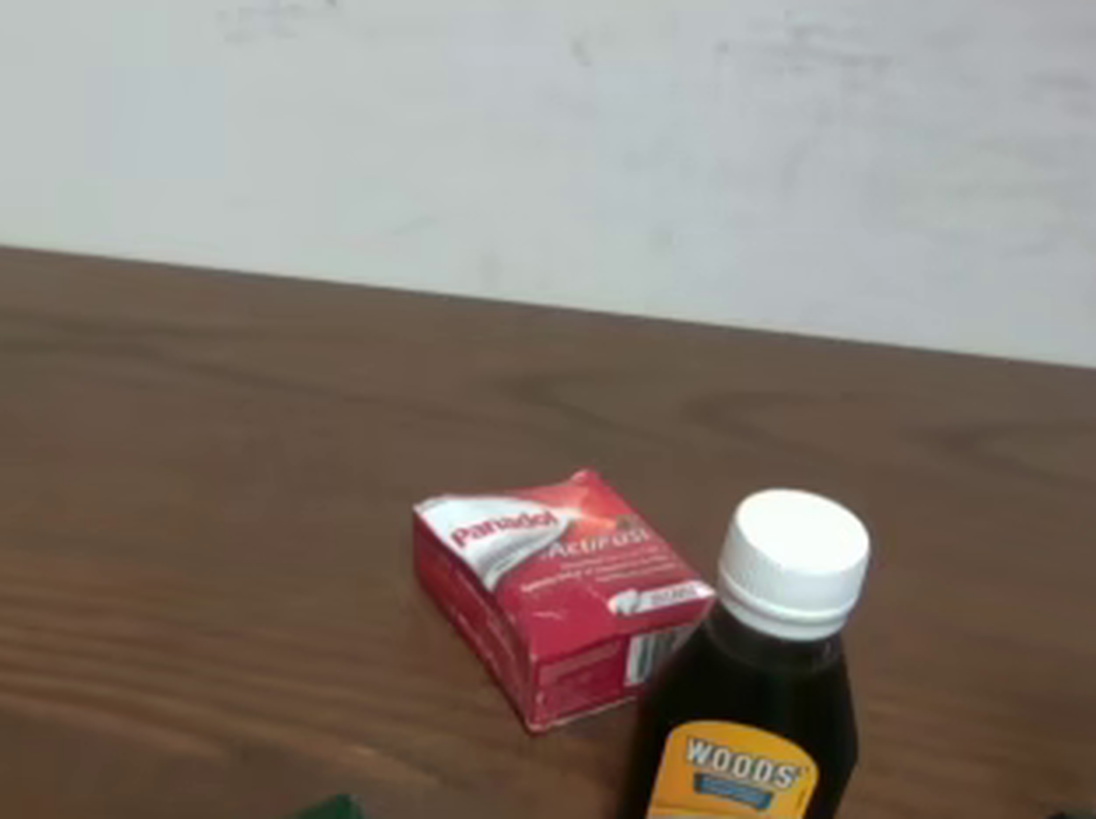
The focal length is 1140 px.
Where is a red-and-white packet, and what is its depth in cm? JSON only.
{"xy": [569, 593], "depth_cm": 34.3}
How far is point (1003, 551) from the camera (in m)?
0.45
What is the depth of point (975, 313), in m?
0.58
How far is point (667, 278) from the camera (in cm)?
59.7
